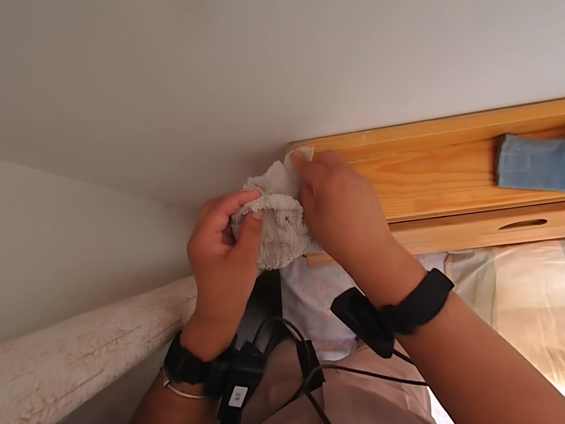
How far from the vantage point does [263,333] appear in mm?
730

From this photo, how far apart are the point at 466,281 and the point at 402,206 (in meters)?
0.472

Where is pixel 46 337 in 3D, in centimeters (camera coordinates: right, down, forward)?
(-15.6, 8.3, 16.6)

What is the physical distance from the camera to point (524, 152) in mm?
313

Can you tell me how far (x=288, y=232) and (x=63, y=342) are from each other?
7.50 inches

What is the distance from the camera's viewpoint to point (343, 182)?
22.7cm

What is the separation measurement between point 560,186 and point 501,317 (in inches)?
18.10

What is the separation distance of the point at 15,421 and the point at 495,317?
830mm

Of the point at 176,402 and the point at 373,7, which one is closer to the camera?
the point at 176,402

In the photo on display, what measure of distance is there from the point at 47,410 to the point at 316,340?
639 mm

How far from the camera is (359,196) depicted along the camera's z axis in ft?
0.751

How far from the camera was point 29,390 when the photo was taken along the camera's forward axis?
0.134 metres

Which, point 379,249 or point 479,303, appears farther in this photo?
point 479,303

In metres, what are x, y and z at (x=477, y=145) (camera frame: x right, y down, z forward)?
(0.252, -0.086, 0.327)

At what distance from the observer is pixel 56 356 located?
15.7 cm

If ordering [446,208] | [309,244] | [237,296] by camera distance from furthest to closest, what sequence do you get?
[446,208] → [309,244] → [237,296]

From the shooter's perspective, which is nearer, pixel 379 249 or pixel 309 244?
pixel 379 249

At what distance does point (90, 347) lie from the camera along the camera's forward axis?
17.7cm

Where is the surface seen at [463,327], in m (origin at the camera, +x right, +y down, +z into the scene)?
(0.143, 0.091, 0.200)

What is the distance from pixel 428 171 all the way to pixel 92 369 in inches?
15.27

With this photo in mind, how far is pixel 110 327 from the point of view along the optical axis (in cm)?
20.3

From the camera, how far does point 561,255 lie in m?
0.600

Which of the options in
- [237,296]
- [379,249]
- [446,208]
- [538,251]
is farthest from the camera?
[538,251]
